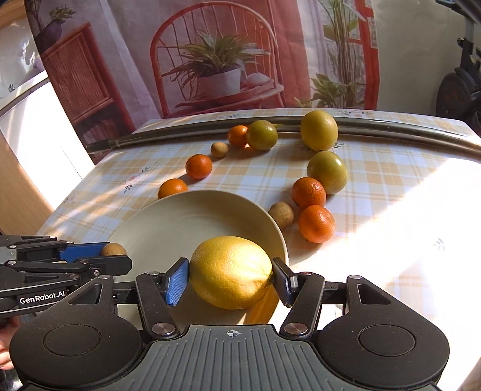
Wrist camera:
Question: If this photo were printed and then turned round through a half circle, which side would the orange fruit @ 316,223 be on, right or left?
Answer: Left.

Question: Relative to the orange fruit @ 316,223, is the camera's pointing error a leftward one?
Answer: Yes.

